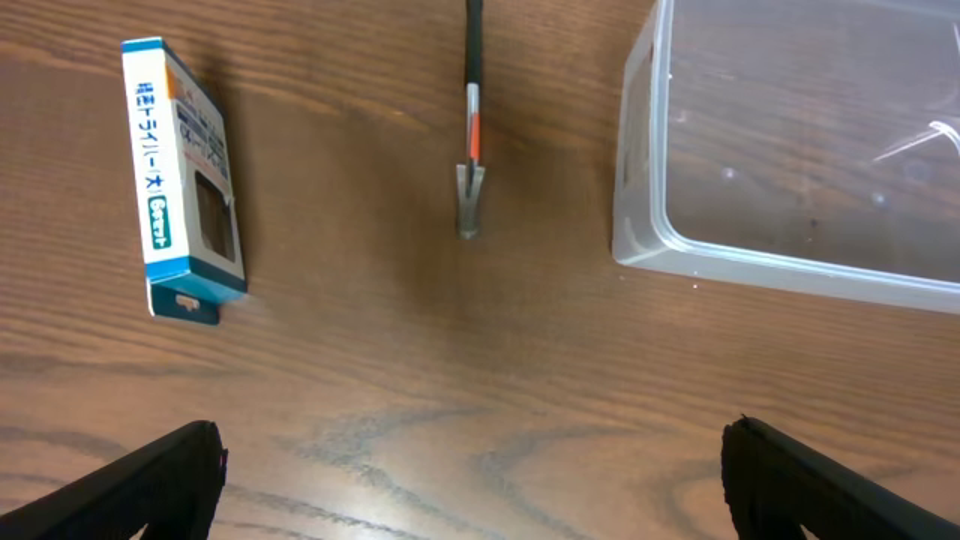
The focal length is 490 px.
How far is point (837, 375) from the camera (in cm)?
33.7
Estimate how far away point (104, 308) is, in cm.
29.9
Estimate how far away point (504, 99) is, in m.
0.354
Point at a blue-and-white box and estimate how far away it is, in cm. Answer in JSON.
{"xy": [182, 158], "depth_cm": 25.0}
